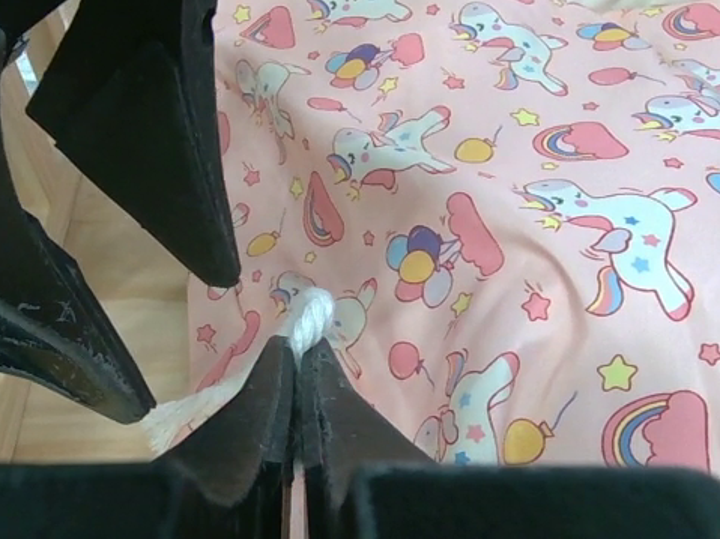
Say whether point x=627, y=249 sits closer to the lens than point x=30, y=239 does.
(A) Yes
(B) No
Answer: B
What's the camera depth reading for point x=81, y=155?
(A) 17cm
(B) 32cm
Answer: A
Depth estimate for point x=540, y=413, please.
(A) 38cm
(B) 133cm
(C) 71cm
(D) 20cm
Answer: D
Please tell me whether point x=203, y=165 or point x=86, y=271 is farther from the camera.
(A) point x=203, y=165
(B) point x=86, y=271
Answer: B
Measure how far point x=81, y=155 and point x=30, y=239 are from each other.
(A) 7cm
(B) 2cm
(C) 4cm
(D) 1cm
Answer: A
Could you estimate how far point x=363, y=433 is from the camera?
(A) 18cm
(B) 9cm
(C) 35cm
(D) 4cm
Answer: B
